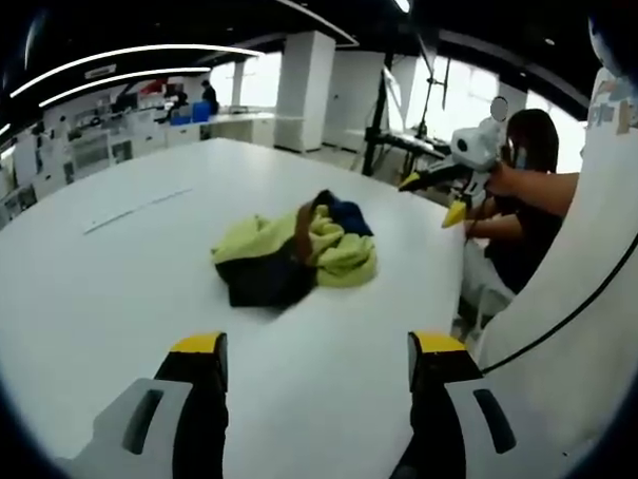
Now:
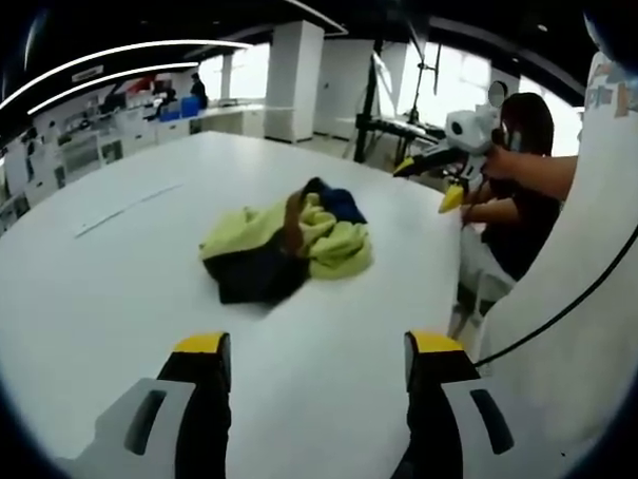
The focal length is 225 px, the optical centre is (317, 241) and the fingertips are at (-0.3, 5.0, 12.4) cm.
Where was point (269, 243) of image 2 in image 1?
[280, 251]
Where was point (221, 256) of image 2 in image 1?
[233, 262]
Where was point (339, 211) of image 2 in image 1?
[347, 223]
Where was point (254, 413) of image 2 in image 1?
[258, 413]
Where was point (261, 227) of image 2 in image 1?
[272, 235]
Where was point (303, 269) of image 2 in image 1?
[310, 277]
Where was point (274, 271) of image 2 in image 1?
[284, 278]
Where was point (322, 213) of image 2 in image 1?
[330, 224]
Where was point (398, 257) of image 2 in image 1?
[402, 270]
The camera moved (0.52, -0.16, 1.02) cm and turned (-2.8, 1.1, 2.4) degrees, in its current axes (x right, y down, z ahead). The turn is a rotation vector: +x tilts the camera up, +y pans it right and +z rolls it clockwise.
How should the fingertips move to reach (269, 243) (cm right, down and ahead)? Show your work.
Same point in image 1: (280, 251)
Lens distortion: small
Without the rotation = (280, 251) rotated by (2.8, -1.1, -2.4) degrees = (276, 242)
Shift in x = 276 - 269 = 7 px, too small to triangulate
Depth ≈ 24.4 cm
Right of the camera = (x - centre x) × depth / focal length = (269 - 317) × 24.4 / 225 = -5.2 cm
Down from the camera = (y - centre y) × depth / focal length = (243 - 241) × 24.4 / 225 = 0.2 cm
Offset = (right, down, depth) - fingertips = (-5.2, 0.2, 24.4) - (-0.3, 5.0, 12.4) = (-4.9, -4.8, 12.0) cm
Would closing now pinch that exact spot? no
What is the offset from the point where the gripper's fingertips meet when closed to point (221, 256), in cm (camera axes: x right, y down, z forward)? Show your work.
Same point in image 1: (233, 262)
Lens distortion: small
Without the rotation = (233, 262) rotated by (2.8, -1.1, -2.4) degrees = (229, 255)
Shift in x = 229 - 221 = 8 px, too small to triangulate
Depth ≈ 21.8 cm
Right of the camera ≈ -9.9 cm
Down from the camera ≈ 1.6 cm
Offset = (right, down, depth) - fingertips = (-9.9, 1.6, 21.8) - (-0.3, 5.0, 12.4) = (-9.6, -3.4, 9.4) cm
Would closing now pinch that exact spot? no
